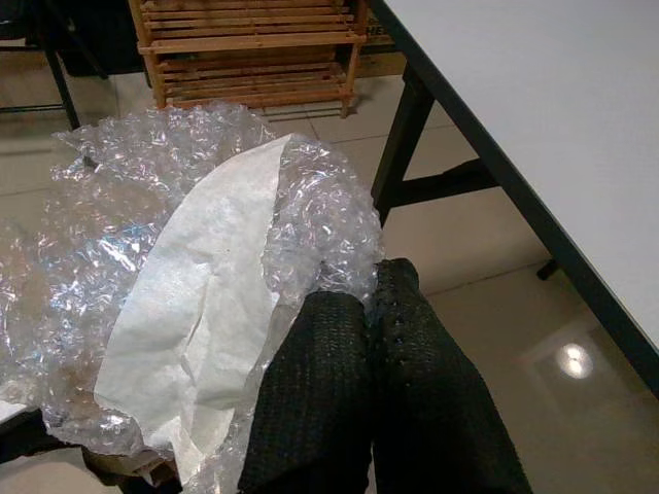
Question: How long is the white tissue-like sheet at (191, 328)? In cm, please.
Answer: It's 9 cm long.

